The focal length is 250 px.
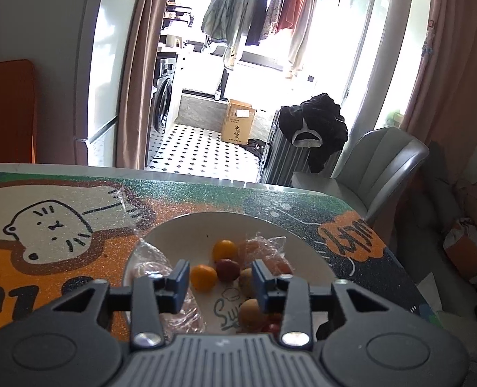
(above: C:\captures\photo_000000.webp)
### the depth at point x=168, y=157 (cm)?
204.3

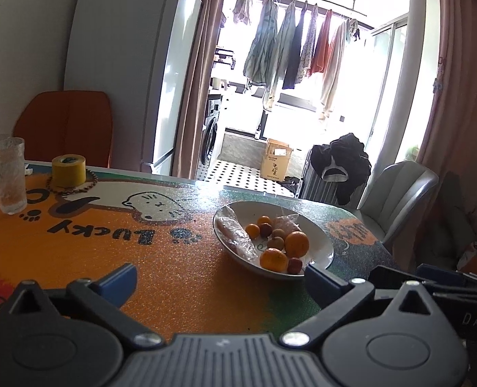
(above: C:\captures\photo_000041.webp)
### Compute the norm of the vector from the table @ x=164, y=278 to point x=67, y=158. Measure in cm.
37.7

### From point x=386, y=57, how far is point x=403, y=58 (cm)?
36.3

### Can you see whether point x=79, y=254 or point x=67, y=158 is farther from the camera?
point x=67, y=158

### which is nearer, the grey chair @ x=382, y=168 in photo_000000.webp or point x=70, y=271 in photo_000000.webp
point x=70, y=271 in photo_000000.webp

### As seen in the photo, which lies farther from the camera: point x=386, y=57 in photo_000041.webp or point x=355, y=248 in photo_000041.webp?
point x=386, y=57 in photo_000041.webp

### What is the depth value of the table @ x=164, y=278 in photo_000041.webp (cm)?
30.5

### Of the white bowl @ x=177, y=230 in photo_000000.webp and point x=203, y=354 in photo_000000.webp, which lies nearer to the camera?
point x=203, y=354 in photo_000000.webp

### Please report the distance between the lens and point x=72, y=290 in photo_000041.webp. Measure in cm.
7.4

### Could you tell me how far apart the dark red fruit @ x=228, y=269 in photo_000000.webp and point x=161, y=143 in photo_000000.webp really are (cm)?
208.3

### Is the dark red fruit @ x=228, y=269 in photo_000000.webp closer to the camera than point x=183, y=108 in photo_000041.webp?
yes

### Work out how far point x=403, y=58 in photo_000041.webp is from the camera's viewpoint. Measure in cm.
129.6

